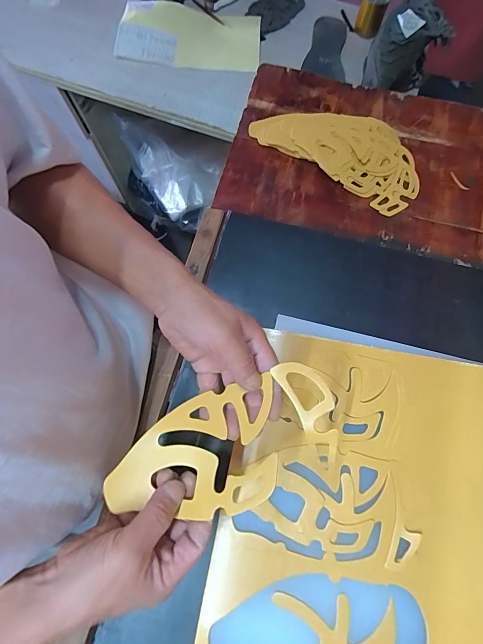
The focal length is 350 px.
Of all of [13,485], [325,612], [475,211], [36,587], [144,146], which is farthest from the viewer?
[144,146]

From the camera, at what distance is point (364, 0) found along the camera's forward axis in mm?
759

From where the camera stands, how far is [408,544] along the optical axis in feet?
1.39

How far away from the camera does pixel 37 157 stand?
32.0 centimetres

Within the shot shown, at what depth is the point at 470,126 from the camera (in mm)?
571

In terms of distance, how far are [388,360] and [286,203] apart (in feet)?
0.99

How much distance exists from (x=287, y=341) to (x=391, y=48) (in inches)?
25.86

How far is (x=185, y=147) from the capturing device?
1.15 metres

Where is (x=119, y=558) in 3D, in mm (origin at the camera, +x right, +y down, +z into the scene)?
(-91, 177, 314)

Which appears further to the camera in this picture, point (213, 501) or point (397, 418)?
point (397, 418)

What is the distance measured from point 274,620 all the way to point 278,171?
1.954 feet

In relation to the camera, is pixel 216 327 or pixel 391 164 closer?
pixel 216 327

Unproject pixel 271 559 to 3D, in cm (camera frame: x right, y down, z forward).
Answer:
(3.8, 25.4, 42.9)

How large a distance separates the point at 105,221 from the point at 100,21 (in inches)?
34.62

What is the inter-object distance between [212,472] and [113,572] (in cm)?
9.8

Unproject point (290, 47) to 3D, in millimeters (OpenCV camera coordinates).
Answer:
(131, -743, 852)

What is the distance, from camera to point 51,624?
30.4cm

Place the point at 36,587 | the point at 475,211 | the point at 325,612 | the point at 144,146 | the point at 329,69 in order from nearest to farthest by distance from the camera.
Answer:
1. the point at 36,587
2. the point at 325,612
3. the point at 475,211
4. the point at 329,69
5. the point at 144,146

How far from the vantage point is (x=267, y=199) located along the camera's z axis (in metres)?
0.57

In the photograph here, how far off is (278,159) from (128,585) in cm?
58.9

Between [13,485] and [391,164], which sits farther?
[391,164]

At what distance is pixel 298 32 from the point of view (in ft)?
2.74

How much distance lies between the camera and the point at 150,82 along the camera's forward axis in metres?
0.81
